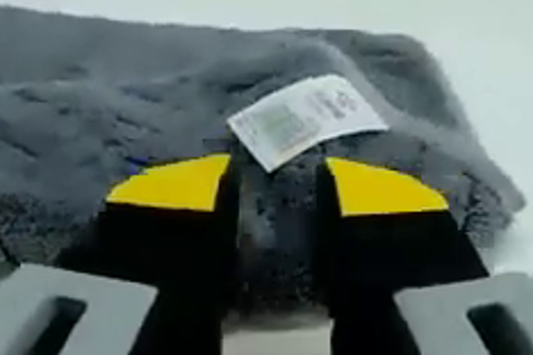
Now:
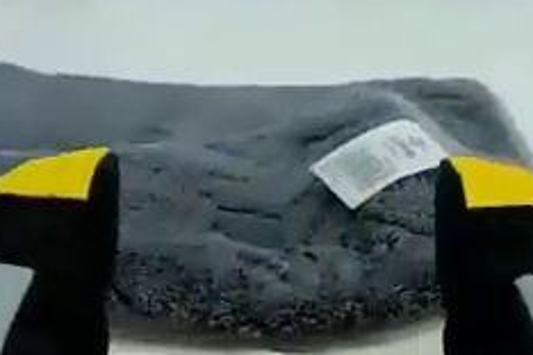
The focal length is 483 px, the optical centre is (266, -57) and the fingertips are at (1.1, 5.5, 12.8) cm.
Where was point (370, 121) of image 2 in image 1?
[298, 72]
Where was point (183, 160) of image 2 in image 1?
[95, 102]
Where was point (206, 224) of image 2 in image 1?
[110, 176]
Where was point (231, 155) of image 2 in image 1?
[146, 100]
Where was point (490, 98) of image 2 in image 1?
[426, 57]
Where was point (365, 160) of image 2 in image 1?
[286, 117]
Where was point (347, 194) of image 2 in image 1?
[264, 155]
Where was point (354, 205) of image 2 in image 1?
[271, 168]
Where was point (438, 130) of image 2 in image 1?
[369, 88]
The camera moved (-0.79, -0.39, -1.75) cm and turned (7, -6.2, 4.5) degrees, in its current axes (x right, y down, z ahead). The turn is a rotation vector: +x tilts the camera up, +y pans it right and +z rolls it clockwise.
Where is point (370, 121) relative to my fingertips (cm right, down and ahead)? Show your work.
Same point in image 1: (298, 72)
Lens distortion: too large to triangulate
Depth by eye ≈ 21.8 cm
Right of the camera ≈ 5.0 cm
Down from the camera ≈ 8.6 cm
Offset = (right, down, depth) − fingertips = (5.0, 8.6, 21.8) − (1.1, 5.5, 12.8) = (3.9, 3.1, 9.0) cm
Would closing now pinch that exact spot? no
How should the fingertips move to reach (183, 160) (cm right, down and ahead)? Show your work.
Same point in image 1: (95, 102)
Lens distortion: too large to triangulate
Depth by eye ≈ 20.9 cm
Right of the camera ≈ -3.9 cm
Down from the camera ≈ 10.3 cm
Offset = (right, down, depth) − fingertips = (-3.9, 10.3, 20.9) − (1.1, 5.5, 12.8) = (-5.0, 4.8, 8.1) cm
Would closing now pinch that exact spot? no
